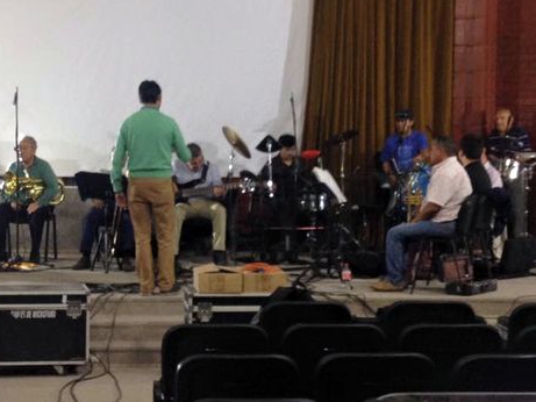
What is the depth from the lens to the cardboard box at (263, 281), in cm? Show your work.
Edge pixels: (242, 282), (289, 283)
Physical span across the view ≈ 30.7 cm
Apparent span = √((289 - 242)² + (283 - 282)²) = 47 px
Focal length ≈ 1100 px
Depth = focal length · physical span / apparent span = 1100 · 30.7 / 47 = 718.5 cm
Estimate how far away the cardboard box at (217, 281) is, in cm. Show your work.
Edge pixels: (192, 279), (243, 279)
Physical span across the view ≈ 32.9 cm
Apparent span = 243 - 192 = 51 px
Depth = focal length · physical span / apparent span = 1100 · 32.9 / 51 = 709.6 cm
